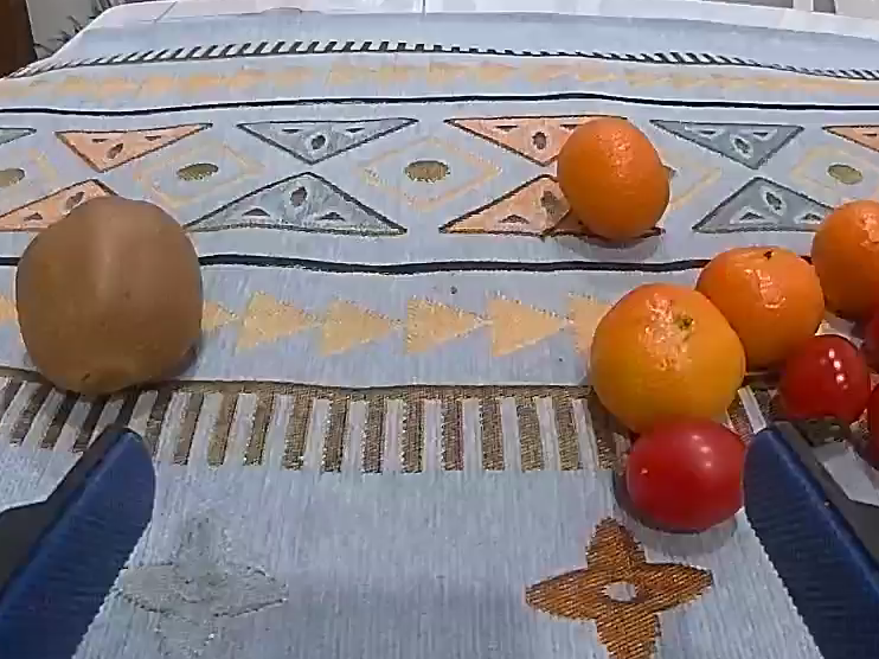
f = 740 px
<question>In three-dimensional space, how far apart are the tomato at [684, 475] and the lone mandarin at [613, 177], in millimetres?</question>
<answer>122 mm</answer>
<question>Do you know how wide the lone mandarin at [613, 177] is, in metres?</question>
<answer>0.038 m</answer>
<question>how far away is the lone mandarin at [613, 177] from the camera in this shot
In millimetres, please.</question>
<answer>254 mm</answer>
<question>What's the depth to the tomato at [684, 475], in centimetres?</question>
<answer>15.8 cm</answer>
